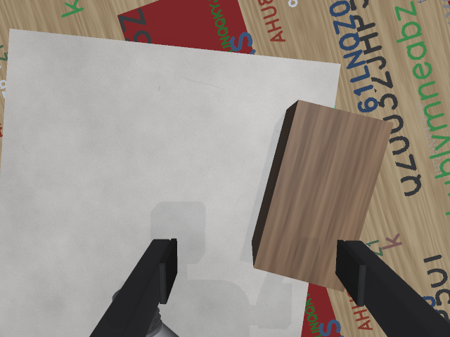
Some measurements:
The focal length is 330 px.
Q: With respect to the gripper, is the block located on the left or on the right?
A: right
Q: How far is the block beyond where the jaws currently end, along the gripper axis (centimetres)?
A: approx. 4.3 centimeters
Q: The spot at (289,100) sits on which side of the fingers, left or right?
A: right
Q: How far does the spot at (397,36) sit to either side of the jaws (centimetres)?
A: 9.6 centimeters right
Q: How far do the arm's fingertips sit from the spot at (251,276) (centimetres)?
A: approx. 10.3 centimeters
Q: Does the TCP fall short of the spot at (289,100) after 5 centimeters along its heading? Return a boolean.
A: true
